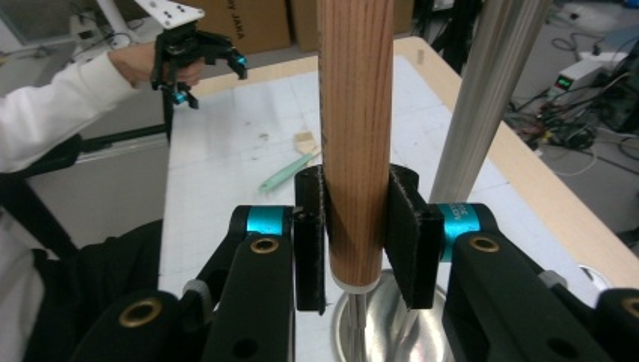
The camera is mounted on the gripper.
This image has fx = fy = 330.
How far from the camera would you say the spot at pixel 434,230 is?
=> The spot at pixel 434,230 sits about 7.4 cm away.
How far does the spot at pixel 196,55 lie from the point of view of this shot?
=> Roughly 50.9 cm from the viewpoint.
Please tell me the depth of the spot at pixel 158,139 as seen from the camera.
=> About 157.5 cm from the camera.
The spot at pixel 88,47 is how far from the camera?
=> Maybe 208.6 cm.
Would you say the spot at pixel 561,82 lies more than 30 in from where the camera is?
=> yes
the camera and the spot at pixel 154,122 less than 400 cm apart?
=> yes
